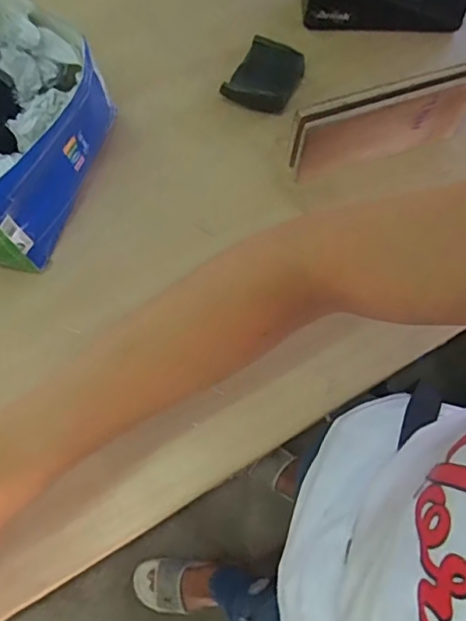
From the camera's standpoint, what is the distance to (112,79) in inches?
25.34

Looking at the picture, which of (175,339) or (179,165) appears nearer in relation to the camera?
(175,339)

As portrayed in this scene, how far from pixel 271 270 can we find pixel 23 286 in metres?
0.370

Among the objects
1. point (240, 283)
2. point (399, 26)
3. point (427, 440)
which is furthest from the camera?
point (399, 26)

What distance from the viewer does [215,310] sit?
0.301 m

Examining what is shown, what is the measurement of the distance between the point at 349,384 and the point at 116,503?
0.816ft

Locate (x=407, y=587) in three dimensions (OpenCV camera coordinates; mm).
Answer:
(82, 130, 265)

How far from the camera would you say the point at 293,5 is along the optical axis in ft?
2.129

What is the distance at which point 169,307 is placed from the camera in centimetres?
30.3

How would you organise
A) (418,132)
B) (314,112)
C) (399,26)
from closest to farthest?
1. (314,112)
2. (418,132)
3. (399,26)

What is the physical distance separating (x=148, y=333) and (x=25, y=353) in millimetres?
290

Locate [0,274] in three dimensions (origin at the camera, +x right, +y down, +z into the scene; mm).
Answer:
(-245, -38, 569)

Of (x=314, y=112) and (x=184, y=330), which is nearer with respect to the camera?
(x=184, y=330)

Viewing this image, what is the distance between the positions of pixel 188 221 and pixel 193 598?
3.398ft

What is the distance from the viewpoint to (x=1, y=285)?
567 mm

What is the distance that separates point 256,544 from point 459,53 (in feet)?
3.760

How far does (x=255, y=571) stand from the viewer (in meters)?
1.356

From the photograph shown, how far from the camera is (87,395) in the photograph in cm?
30.6

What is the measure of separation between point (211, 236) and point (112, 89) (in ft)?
0.750

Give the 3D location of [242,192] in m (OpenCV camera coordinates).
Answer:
(0.011, -0.134, 0.604)

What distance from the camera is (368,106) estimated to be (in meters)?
0.514

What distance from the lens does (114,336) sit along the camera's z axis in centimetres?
30.8
